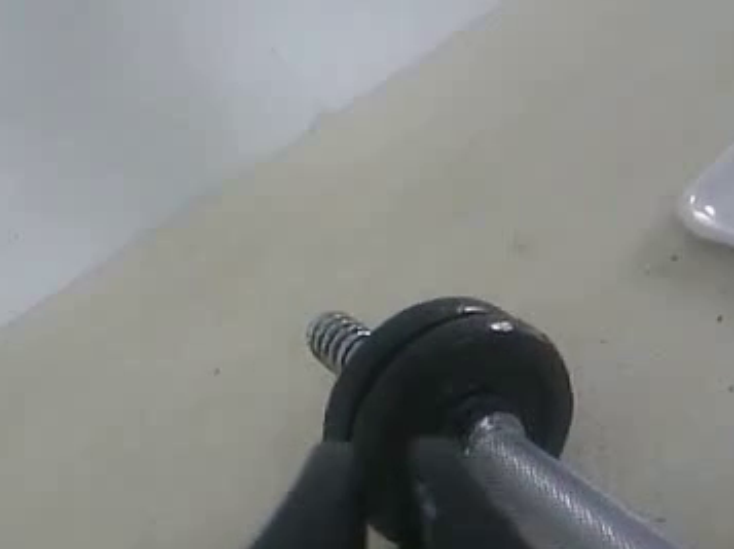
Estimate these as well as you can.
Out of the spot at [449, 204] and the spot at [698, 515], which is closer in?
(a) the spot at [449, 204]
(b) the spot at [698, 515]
b
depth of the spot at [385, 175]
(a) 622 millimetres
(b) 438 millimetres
a
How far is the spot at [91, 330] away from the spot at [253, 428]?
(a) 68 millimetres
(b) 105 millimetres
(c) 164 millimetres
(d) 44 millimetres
c
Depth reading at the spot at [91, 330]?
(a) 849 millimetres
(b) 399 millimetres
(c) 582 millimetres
c
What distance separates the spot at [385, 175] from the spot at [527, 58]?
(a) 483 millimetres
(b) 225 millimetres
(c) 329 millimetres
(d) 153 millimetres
d
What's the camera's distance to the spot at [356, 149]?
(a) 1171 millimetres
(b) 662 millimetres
b
